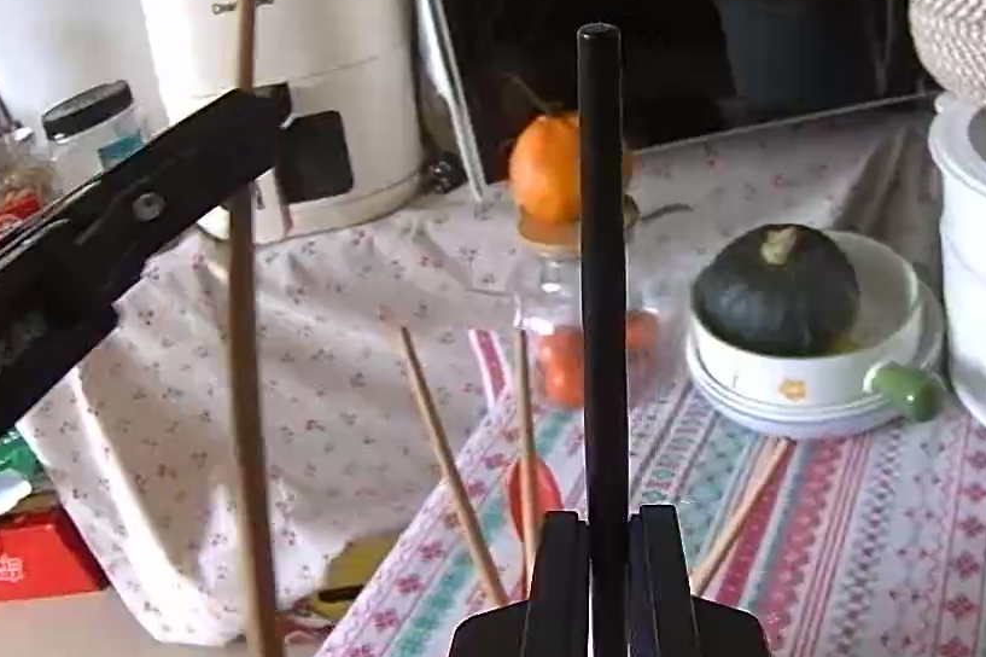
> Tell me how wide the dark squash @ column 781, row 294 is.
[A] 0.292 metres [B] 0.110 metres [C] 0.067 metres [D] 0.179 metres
B
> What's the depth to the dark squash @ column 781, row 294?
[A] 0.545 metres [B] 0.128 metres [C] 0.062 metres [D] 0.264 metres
A
